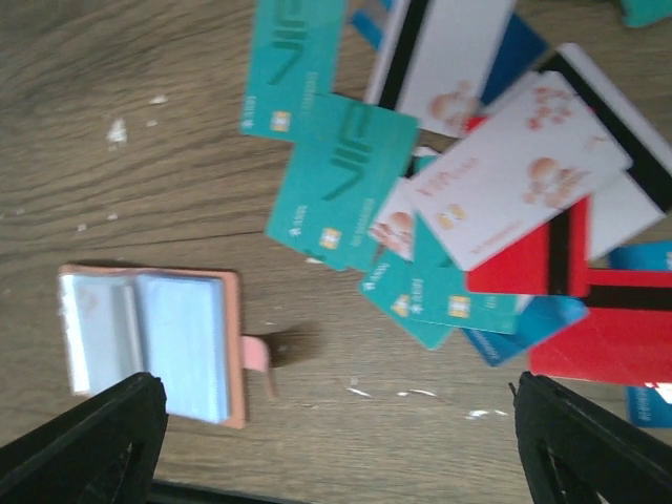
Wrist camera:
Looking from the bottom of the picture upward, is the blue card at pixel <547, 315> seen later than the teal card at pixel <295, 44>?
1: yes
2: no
2
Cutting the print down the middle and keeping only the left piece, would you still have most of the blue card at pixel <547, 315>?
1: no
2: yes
1
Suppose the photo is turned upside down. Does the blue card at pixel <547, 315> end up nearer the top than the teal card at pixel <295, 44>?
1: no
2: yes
2
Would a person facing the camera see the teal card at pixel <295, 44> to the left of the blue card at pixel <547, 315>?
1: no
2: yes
1
